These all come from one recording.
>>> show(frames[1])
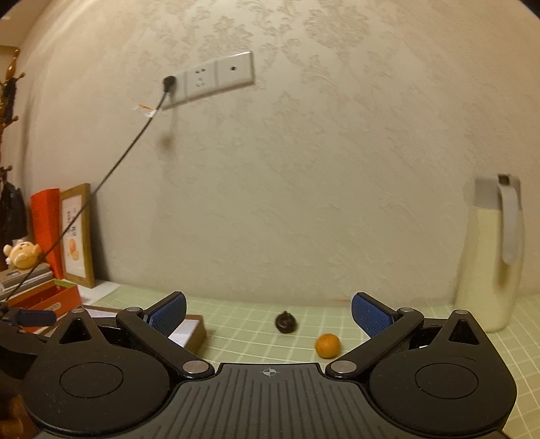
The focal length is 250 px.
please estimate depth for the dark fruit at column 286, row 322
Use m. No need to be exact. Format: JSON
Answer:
{"answer_m": 0.43}
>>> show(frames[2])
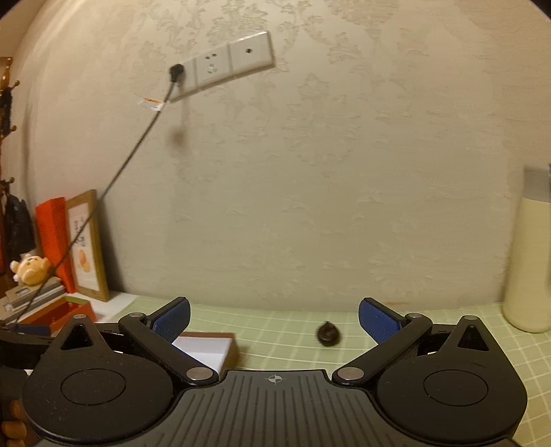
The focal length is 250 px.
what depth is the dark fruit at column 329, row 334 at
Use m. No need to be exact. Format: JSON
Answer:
{"answer_m": 0.38}
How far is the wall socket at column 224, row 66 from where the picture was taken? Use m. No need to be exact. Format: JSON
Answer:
{"answer_m": 0.44}
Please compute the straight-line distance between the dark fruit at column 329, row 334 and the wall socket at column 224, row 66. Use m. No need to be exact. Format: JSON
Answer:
{"answer_m": 0.54}
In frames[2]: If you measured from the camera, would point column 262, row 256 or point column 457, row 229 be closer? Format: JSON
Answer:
{"answer": "point column 457, row 229"}
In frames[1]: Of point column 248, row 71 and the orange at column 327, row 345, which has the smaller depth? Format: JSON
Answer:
{"answer": "orange at column 327, row 345"}
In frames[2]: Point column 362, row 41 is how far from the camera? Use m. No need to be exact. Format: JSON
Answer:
{"answer_m": 0.35}
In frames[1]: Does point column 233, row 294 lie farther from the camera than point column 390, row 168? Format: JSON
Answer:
{"answer": true}
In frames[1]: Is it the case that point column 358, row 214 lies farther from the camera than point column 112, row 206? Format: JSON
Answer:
{"answer": false}
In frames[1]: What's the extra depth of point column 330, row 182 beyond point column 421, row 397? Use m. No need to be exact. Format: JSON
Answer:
{"answer_m": 0.44}
